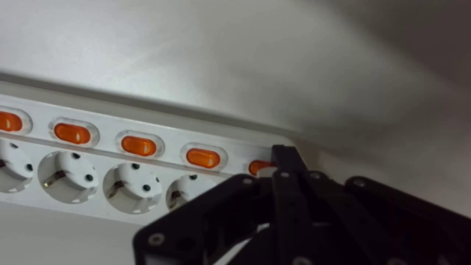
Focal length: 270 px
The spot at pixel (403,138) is 0.0 inches above the table.
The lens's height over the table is 7.9 inches.
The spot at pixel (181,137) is 1.4 inches above the table.
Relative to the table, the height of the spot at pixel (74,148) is 1.4 inches.
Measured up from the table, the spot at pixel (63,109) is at 1.3 inches.
